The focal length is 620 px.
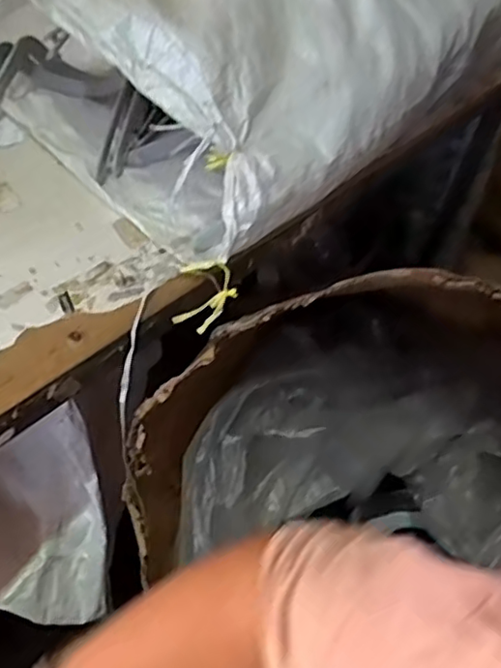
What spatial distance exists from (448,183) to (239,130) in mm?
954

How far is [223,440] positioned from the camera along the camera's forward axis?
2.178 feet

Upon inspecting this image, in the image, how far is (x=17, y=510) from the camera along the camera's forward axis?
2.330 feet

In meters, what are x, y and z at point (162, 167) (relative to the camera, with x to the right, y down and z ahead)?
(-0.104, -0.197, 0.715)

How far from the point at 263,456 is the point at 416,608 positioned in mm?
476

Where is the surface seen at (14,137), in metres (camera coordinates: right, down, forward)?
(-0.282, -0.235, 0.723)

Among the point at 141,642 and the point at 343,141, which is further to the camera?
the point at 343,141

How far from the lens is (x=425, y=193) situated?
1.389m

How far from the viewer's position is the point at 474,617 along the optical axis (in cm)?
23.4

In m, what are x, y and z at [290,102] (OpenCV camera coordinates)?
(0.041, -0.235, 0.607)

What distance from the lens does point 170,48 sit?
1.745ft

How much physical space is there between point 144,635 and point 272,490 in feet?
1.319

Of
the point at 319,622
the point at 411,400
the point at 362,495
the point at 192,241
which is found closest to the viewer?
the point at 319,622

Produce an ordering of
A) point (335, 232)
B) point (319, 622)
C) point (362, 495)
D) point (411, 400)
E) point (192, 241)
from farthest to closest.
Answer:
point (335, 232)
point (362, 495)
point (411, 400)
point (192, 241)
point (319, 622)

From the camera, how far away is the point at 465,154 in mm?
1317

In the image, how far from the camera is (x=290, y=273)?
51.92 inches

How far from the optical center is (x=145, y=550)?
0.640m

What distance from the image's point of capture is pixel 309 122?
2.002 ft

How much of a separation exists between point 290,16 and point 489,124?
74.7 centimetres

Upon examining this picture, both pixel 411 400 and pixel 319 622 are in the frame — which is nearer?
pixel 319 622

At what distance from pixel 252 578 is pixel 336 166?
0.417 metres

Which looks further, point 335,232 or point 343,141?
point 335,232

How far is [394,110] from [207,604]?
1.779 ft
